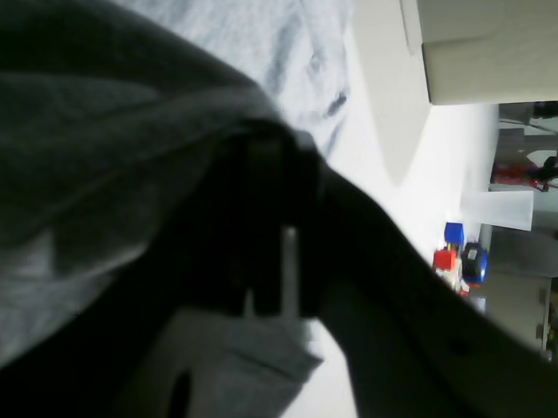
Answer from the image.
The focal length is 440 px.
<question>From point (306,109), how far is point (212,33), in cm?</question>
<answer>Close to 11.3 cm.</answer>
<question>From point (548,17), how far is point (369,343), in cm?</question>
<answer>Close to 60.6 cm.</answer>
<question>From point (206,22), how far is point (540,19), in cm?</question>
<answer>Close to 48.8 cm.</answer>
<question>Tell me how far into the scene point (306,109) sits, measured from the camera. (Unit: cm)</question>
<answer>Approximately 33.0 cm.</answer>
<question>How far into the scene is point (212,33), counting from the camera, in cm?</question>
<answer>Around 23.4 cm.</answer>
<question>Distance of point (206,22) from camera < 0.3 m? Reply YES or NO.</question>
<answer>YES</answer>
